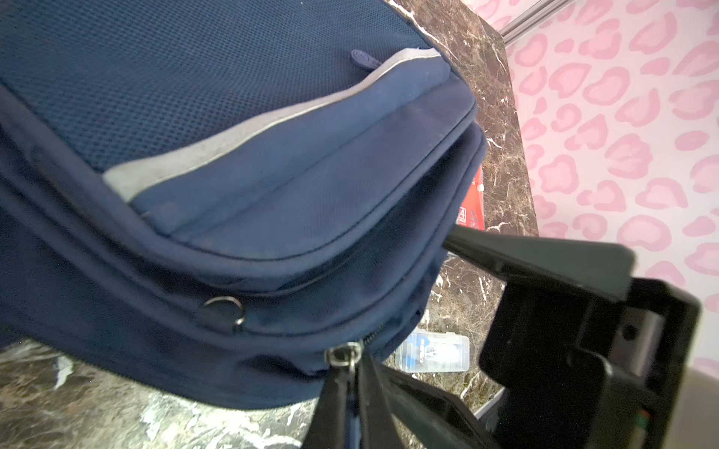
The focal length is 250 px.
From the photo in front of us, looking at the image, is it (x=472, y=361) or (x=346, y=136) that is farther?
(x=472, y=361)

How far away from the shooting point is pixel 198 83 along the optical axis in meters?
0.092

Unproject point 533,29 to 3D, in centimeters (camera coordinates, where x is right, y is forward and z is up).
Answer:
(47.5, 64.9, 47.1)

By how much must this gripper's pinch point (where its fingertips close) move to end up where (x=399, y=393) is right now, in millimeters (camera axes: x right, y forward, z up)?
(21, 9, -14)

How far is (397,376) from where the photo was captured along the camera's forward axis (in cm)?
12.1

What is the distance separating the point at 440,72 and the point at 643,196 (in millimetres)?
640

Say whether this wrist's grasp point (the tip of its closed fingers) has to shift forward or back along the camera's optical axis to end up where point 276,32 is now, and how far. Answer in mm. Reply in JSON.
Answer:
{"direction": "forward", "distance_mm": 36}

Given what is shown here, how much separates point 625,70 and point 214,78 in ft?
2.640

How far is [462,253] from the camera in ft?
0.406

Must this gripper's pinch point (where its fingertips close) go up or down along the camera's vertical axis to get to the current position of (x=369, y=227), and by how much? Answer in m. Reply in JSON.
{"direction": "up", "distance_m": 0.050}

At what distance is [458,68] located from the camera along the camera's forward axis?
1.594ft

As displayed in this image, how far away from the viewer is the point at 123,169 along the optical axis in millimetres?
62

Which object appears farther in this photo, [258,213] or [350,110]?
[350,110]

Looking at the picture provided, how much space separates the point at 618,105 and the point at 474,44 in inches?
13.01

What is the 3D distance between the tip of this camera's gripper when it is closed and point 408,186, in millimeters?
70

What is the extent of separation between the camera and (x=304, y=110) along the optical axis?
0.301ft

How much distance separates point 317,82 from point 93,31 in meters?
0.083

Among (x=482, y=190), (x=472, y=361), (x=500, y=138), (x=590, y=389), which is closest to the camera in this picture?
(x=590, y=389)

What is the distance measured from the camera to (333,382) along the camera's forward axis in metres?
0.076

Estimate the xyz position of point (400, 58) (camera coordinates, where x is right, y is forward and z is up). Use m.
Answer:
(0.029, 0.146, 0.090)

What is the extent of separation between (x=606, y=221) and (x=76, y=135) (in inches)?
31.85

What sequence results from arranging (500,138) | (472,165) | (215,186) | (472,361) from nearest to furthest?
(215,186) < (472,165) < (472,361) < (500,138)

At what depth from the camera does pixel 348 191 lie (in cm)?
9.2

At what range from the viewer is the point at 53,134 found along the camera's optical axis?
0.061 m

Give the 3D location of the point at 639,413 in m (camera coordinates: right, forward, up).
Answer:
(0.096, 0.083, -0.058)

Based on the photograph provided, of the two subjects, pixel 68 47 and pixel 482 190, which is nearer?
pixel 68 47

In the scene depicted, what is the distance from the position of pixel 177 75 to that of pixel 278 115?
40 mm
